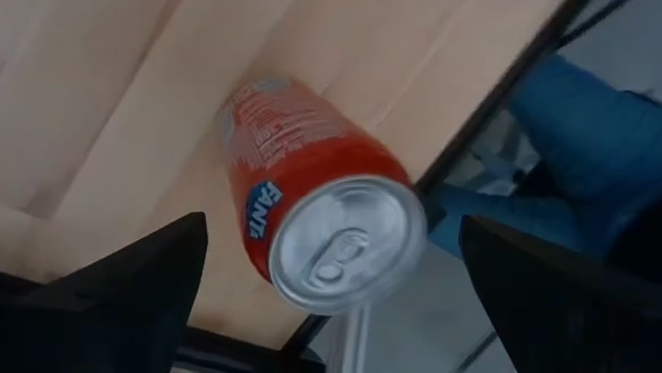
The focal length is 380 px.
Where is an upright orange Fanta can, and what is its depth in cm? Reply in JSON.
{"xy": [317, 216], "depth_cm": 12.0}
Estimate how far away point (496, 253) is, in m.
0.091
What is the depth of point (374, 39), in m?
0.232
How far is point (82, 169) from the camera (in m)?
0.211
